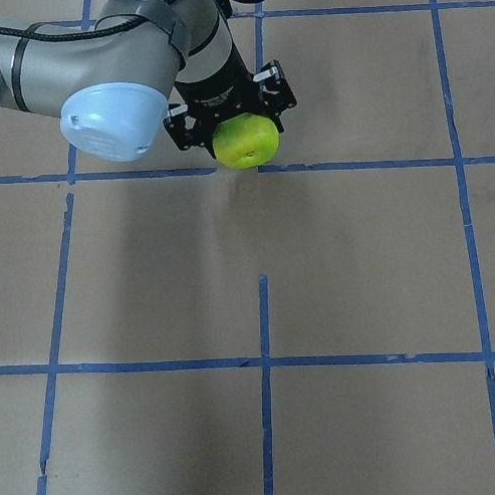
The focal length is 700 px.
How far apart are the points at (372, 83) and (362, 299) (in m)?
0.291
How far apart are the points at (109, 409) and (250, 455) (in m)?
0.162
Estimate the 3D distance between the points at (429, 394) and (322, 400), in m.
0.116
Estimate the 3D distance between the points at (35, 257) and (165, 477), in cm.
30.1
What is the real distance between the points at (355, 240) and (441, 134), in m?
0.183
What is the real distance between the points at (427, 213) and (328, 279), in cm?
14.7
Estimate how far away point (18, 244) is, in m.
0.864
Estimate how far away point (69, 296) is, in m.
0.829
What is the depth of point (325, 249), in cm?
83.4
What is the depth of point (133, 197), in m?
0.876
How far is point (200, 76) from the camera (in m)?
0.675
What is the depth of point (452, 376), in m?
0.768
